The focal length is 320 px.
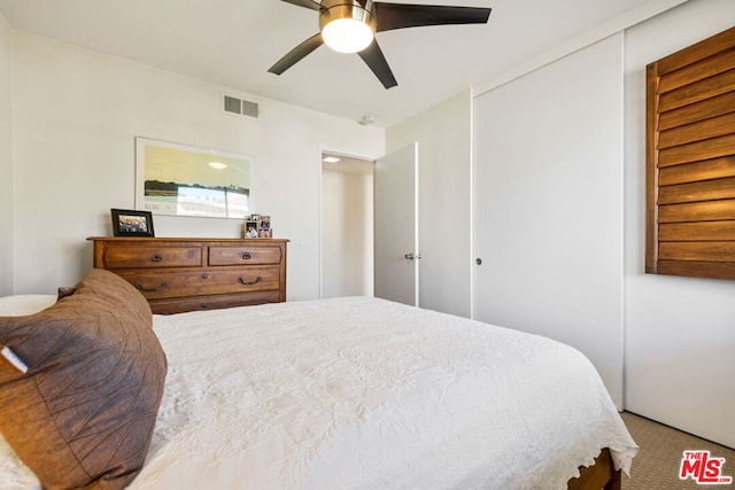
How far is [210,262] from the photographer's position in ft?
8.08

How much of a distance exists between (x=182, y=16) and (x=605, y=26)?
2.82 meters

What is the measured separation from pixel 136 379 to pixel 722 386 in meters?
2.71

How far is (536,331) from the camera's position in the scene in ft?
8.57

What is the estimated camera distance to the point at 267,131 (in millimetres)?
3240

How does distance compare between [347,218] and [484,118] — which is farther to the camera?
[347,218]

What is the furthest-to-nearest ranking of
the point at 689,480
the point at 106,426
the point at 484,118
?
the point at 484,118
the point at 689,480
the point at 106,426

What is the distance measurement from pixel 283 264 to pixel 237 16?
5.90ft

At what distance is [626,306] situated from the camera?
2.14 m

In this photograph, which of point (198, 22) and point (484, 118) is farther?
point (484, 118)

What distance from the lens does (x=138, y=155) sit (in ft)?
8.58

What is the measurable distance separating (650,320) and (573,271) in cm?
52

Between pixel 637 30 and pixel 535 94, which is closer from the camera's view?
pixel 637 30

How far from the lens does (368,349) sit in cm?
119

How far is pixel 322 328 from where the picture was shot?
1480mm

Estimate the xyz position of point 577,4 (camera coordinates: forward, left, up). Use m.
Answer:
(2.02, -1.31, 1.51)

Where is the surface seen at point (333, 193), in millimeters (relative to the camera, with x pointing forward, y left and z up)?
(5328, 558, 852)

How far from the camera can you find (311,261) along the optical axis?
3.50 metres

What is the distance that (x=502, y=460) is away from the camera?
84 cm

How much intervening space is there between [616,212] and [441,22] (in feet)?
5.47

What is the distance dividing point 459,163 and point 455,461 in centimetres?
287

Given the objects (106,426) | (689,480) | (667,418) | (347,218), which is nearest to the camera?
(106,426)

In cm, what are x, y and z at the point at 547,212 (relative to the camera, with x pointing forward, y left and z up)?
(254, -141, 25)
